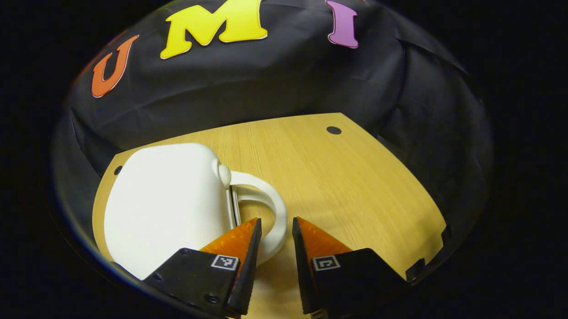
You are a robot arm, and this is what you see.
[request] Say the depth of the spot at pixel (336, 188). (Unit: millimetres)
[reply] Depth: 312 millimetres.
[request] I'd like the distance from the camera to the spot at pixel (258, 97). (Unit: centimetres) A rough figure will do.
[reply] The depth is 47 centimetres.
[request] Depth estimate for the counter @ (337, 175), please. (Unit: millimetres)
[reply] That's 341 millimetres.
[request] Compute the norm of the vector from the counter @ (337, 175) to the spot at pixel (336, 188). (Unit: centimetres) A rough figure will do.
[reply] 4 centimetres
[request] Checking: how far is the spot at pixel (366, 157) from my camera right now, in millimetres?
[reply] Around 396 millimetres.
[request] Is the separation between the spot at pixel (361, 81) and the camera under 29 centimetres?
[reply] No
